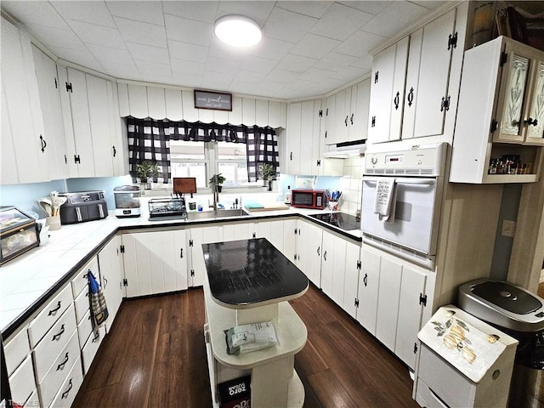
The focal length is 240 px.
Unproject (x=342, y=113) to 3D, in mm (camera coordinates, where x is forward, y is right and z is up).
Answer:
(2836, 844, 1090)

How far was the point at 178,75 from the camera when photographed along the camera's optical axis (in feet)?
8.28

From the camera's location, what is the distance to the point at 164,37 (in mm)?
1796

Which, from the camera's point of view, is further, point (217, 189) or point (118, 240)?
point (217, 189)

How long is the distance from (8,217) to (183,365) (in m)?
1.60

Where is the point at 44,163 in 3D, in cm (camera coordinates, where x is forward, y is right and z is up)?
(184, -178, 32)

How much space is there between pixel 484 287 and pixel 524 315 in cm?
27

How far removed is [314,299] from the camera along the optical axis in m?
2.70

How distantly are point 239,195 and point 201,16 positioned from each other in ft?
7.29

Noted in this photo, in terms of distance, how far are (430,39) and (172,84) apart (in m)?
2.60

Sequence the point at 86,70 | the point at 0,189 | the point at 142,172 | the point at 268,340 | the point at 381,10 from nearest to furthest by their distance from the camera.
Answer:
the point at 268,340 < the point at 381,10 < the point at 0,189 < the point at 86,70 < the point at 142,172

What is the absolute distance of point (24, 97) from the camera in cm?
162

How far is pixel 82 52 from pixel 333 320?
3.33m

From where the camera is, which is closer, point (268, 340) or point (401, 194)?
point (268, 340)

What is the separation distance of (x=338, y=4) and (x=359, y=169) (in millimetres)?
1880

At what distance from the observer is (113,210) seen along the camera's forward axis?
2.92 m

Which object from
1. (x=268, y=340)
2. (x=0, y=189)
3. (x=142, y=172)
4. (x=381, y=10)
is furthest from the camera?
(x=142, y=172)

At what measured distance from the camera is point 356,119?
2.60 metres

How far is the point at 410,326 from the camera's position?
1.68 meters

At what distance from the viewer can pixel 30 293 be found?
45.1 inches

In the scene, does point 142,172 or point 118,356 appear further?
point 142,172

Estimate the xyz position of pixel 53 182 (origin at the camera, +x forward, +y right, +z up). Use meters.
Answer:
(2.43, -2.26, 0.22)

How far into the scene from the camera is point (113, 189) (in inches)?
114
